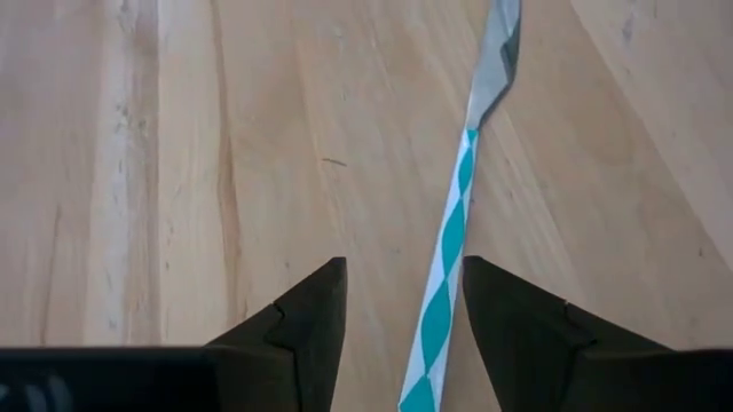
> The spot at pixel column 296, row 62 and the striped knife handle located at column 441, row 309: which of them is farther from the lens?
the spot at pixel column 296, row 62
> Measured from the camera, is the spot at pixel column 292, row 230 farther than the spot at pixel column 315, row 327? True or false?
true
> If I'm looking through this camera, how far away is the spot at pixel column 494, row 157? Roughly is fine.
6 inches
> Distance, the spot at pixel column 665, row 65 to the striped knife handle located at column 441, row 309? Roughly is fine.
6 inches
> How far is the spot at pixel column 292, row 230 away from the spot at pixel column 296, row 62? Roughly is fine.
4 inches
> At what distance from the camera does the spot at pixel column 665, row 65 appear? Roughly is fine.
6 inches
